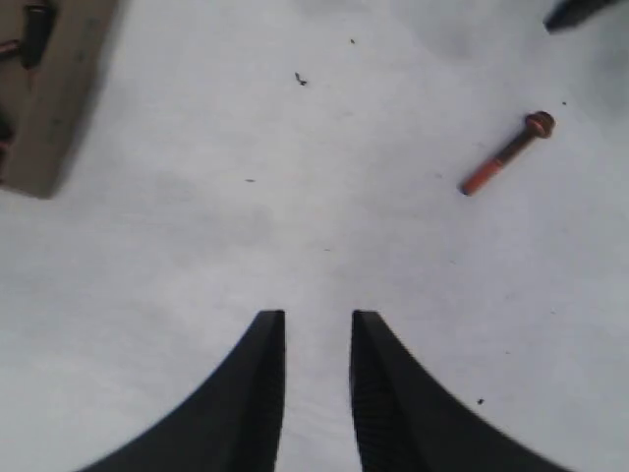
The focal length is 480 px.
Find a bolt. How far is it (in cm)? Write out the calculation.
Location: (506, 153)
Opposite edges: (460, 184), (551, 115)
Size in the image = sqrt((551 - 460)**2 + (184 - 115)**2) = 114 px
Real size ~ 7.9 cm
Depth = focal length * real size / size in the image = 480 * 7.9 / 114 = 33.3 cm
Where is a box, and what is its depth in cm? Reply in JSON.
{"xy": [55, 118], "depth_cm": 30.6}
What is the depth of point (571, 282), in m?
0.329
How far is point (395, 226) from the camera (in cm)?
32.9
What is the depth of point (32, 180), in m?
0.301
